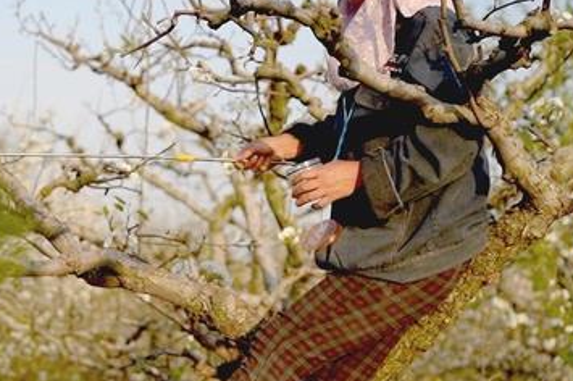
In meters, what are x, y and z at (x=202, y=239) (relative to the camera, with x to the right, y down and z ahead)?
(-0.33, 0.20, 8.62)

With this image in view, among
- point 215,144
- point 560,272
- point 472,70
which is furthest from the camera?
point 560,272

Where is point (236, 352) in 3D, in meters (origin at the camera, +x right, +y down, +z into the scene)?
(-0.15, 0.49, 6.52)

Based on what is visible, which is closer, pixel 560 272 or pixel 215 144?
pixel 215 144

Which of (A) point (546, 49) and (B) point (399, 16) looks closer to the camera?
(B) point (399, 16)

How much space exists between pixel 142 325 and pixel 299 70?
173 centimetres

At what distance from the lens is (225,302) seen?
5.56 meters

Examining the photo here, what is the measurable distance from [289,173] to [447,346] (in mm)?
20552

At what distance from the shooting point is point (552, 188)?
16.5 feet

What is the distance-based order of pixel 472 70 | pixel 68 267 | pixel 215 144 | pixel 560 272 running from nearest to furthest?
pixel 472 70 < pixel 68 267 < pixel 215 144 < pixel 560 272

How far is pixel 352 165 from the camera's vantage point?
15.3 feet

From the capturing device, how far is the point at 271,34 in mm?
8258

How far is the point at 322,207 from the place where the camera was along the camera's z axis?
4758 millimetres

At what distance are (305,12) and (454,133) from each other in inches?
30.8

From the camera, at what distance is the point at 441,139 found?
446 cm

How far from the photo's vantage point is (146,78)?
37.3 ft

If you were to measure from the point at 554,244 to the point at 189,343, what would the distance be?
3308mm

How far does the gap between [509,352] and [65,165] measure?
12.4 metres

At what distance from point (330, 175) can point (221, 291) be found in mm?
1047

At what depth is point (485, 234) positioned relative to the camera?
4865 millimetres

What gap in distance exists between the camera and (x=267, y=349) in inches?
186

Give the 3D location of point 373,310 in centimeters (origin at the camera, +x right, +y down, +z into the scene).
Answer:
(19, 26, 465)

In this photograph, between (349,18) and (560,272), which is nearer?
(349,18)
